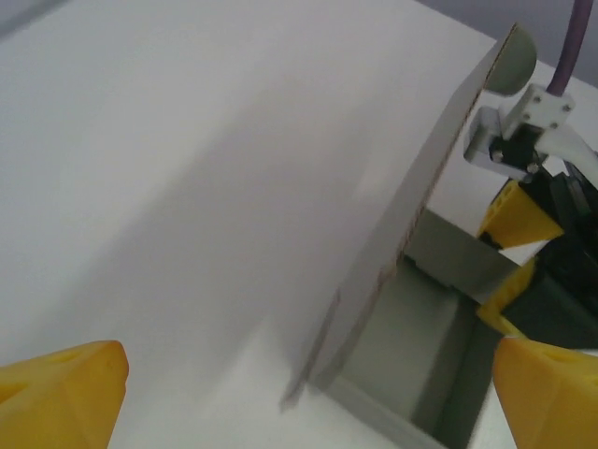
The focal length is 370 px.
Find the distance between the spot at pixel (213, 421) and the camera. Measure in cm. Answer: 22.9 cm
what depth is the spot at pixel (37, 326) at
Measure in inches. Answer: 9.3 in
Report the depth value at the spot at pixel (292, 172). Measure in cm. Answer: 33.2 cm
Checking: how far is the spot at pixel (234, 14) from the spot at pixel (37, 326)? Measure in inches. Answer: 14.8 in
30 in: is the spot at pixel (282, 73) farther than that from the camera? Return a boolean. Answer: false
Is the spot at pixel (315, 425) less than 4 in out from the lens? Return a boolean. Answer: false
